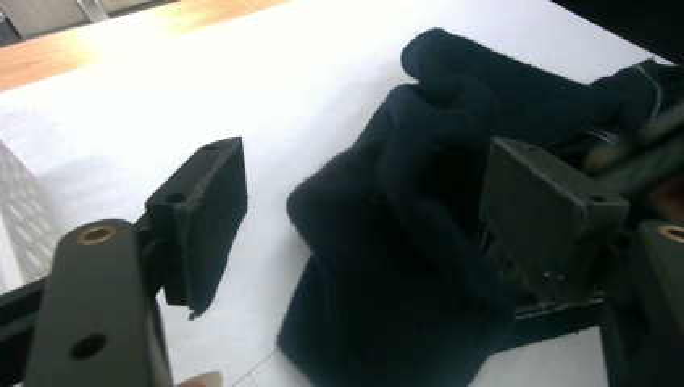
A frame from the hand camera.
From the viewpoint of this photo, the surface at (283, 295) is 21 centimeters away.
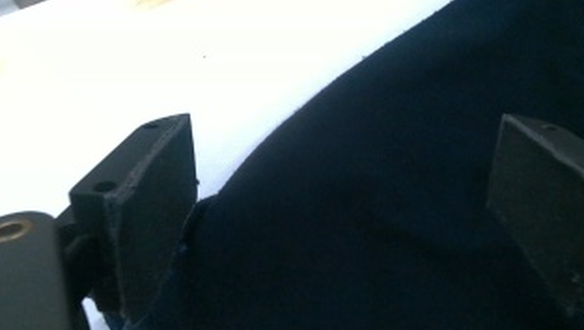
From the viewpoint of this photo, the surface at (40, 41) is 35 centimeters away.
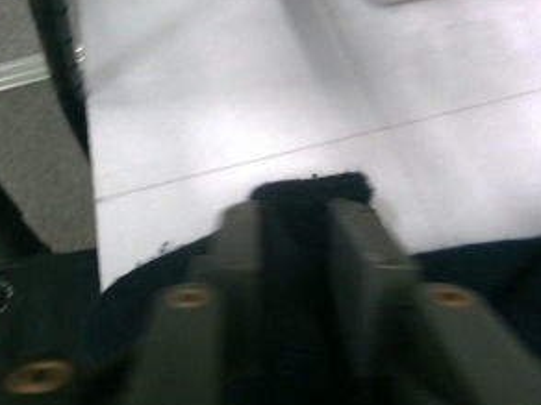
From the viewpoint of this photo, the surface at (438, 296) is 7 centimeters away.
